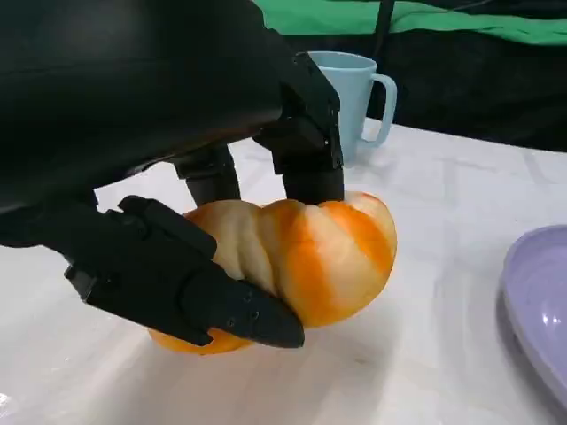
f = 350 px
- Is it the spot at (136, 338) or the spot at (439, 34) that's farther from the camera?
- the spot at (439, 34)
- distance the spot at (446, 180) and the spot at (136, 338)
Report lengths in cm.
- 31.8 centimetres
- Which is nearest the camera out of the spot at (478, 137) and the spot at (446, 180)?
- the spot at (446, 180)
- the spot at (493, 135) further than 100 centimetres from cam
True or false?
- false
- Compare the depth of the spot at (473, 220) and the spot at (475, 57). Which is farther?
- the spot at (475, 57)
